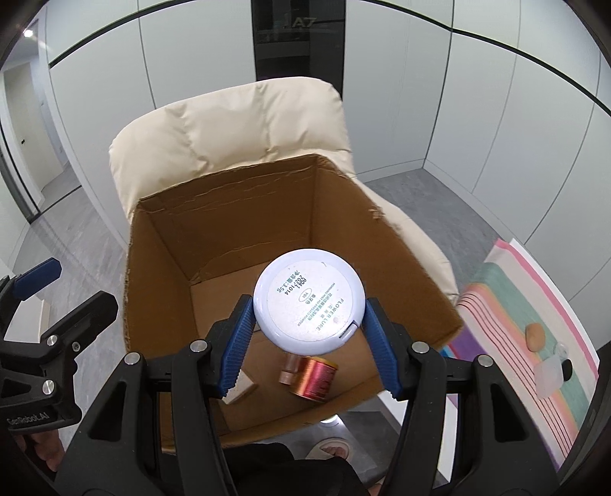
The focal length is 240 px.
Input: What's the depth to the cream armchair near (237, 129)?
Output: 42.8 centimetres.
Input: What's the depth to the red-gold can near (314, 375)?
Output: 28.2 centimetres.
Input: What's the depth to the open cardboard box near (160, 275)?
Output: 27.4 centimetres.
Input: What's the depth to the point at (432, 202)?
Output: 124.8 centimetres.
